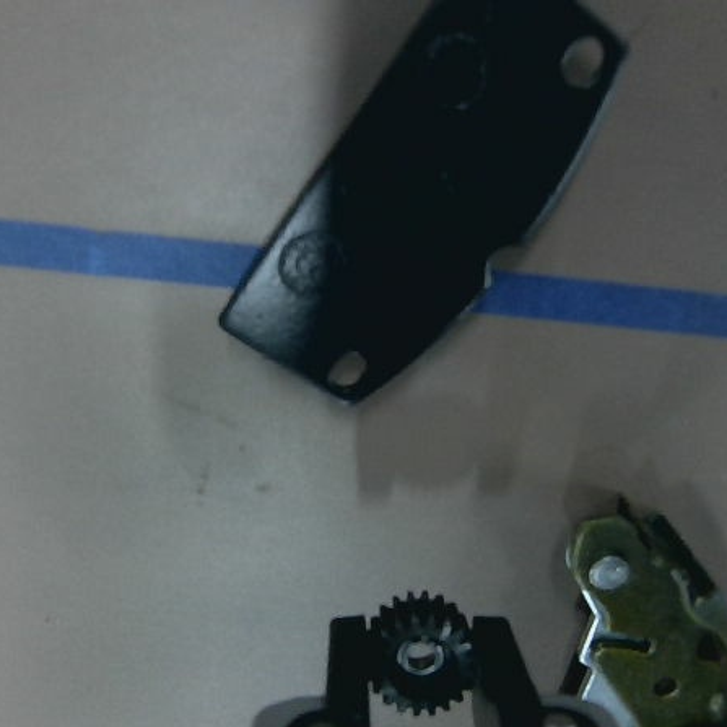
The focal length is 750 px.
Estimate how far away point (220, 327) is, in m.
0.157
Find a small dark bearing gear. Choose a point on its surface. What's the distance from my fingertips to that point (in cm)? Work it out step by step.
Where the fingertips would meet: at (419, 663), depth ≈ 16.0 cm
Small dark bearing gear: at (426, 666), depth ≈ 14.0 cm
Forward = object depth - fingertip depth = 14.0 - 16.0 = -2.0 cm
Right of the fingertips ≈ 0.0 cm
Down from the fingertips ≈ -0.7 cm
Total distance = sqrt(forward^2 + right^2 + down^2) = sqrt((-2.0)^2 + 0.0^2 + (-0.7)^2) = 2.1 cm
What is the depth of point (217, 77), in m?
0.146
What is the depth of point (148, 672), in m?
0.204
